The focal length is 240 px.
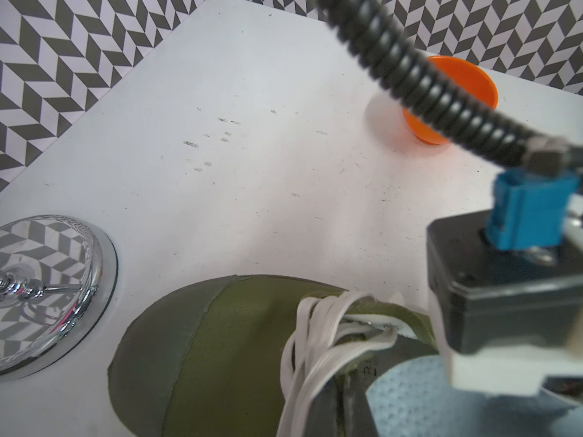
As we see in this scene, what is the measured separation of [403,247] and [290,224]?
0.127 m

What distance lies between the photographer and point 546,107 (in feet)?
1.060

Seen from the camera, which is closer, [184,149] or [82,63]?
[184,149]

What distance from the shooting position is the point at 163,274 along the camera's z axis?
0.892 feet

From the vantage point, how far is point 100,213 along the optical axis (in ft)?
1.023

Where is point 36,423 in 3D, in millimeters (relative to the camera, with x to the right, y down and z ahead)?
(-210, 160, 227)

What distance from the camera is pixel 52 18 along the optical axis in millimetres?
360

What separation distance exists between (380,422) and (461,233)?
3.10 inches

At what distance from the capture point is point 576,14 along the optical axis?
0.321 meters

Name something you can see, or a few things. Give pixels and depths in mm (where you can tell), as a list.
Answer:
- white laces (321, 341)
- chrome rack (33, 295): 255 mm

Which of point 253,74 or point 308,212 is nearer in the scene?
point 308,212

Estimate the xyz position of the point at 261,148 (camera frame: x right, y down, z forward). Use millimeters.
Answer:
(-35, -86, 332)

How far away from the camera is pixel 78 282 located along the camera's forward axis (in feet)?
0.842

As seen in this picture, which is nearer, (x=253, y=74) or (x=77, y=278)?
(x=77, y=278)

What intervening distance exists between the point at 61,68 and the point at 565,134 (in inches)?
27.25

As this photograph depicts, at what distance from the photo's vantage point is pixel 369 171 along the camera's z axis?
299 millimetres

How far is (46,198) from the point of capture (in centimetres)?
32.6

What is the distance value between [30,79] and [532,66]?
736 millimetres
